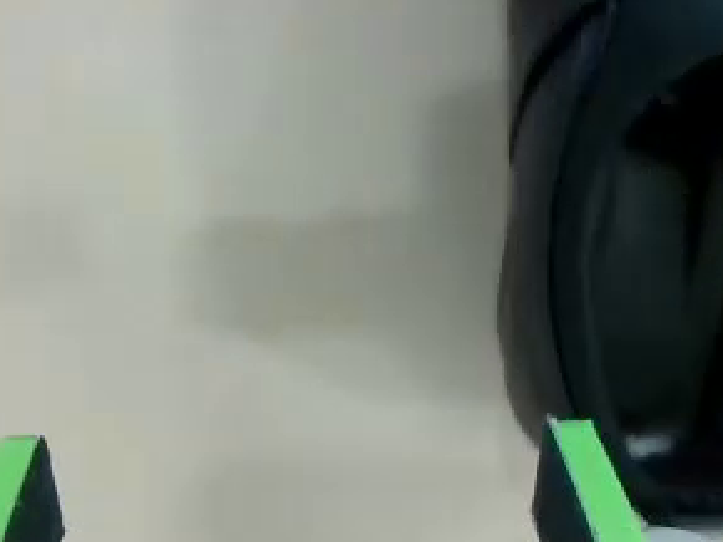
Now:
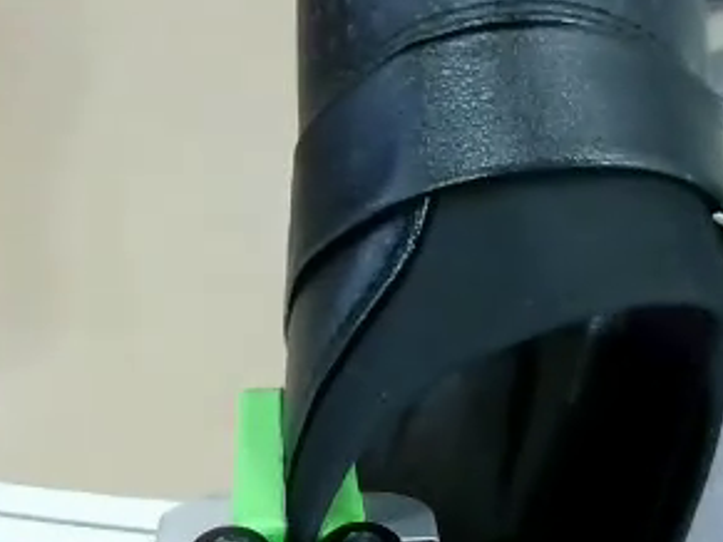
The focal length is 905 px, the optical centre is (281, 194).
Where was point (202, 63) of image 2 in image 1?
[3, 39]
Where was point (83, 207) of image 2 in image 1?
out of view
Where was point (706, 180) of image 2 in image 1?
on the gripper
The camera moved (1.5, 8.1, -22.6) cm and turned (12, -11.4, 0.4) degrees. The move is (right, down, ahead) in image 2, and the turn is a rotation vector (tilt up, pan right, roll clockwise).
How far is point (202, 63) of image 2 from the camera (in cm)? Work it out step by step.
In image 1: (3, 39)
Lens distortion: too large to triangulate
Depth by eye ≈ 48.4 cm
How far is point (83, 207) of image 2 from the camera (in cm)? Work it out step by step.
In image 1: out of view, so can't triangulate
Depth by eye ≈ 50.1 cm
